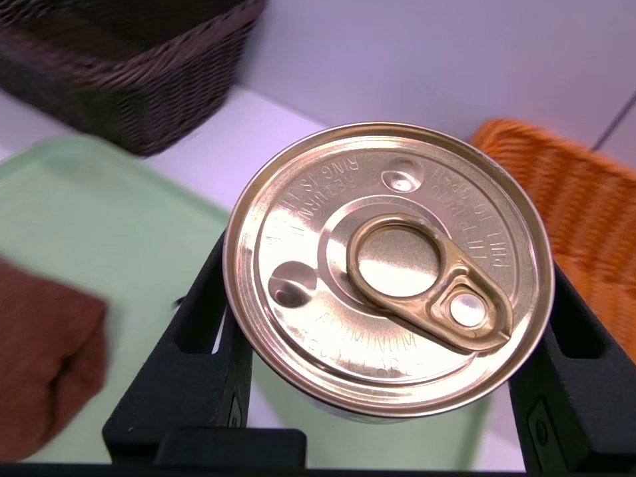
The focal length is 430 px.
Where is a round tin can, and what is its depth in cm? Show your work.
Location: (387, 258)
Edge pixels: (227, 295), (548, 244)
Size in pixels = √((548 − 227)² + (295 − 244)²) = 325 px
Real size ≈ 6.7 cm
Distance = focal length × real size / size in pixels = 430 × 6.7 / 325 = 8.9 cm
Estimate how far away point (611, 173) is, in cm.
32.1
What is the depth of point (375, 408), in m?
0.075
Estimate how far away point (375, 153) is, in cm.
10.2
